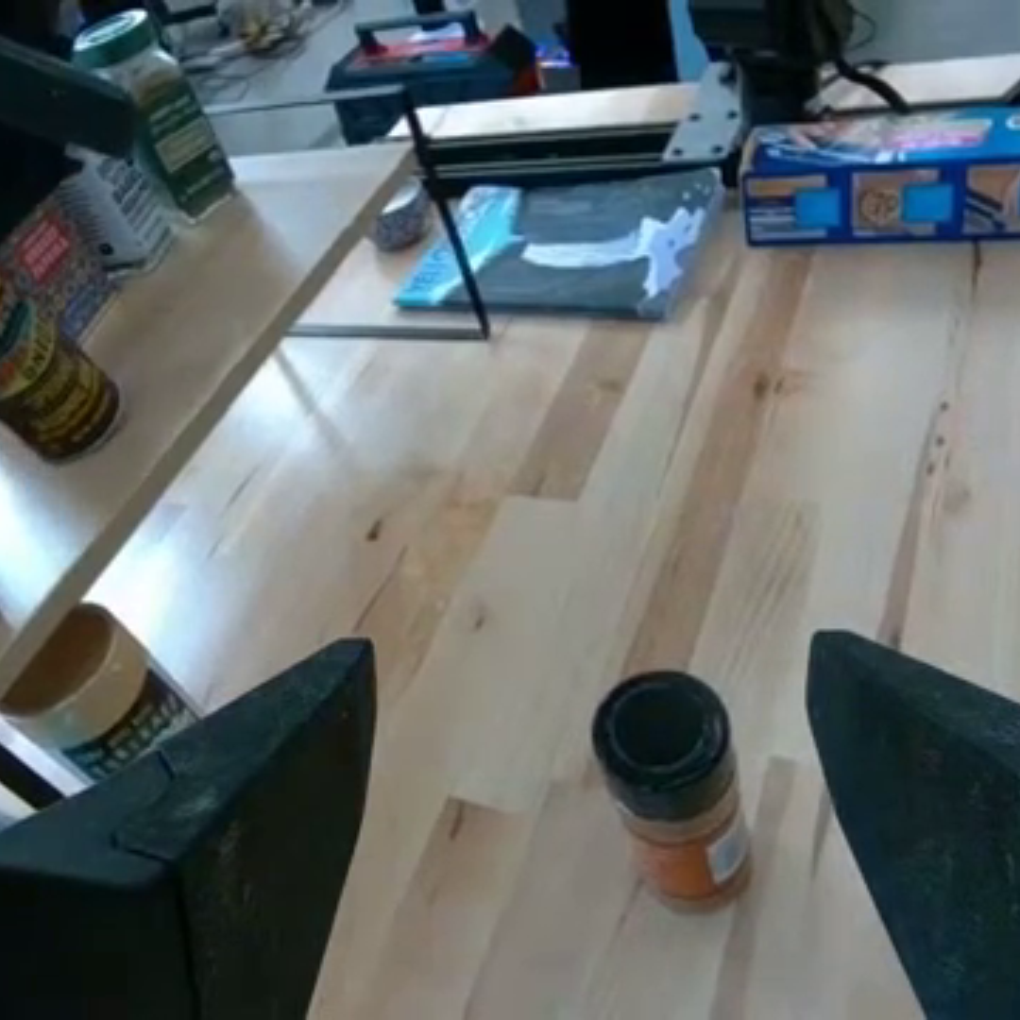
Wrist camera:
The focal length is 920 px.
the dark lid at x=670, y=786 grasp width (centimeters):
4
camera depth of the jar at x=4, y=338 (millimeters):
362
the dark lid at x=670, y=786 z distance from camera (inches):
11
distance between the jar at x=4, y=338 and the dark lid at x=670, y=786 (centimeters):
30
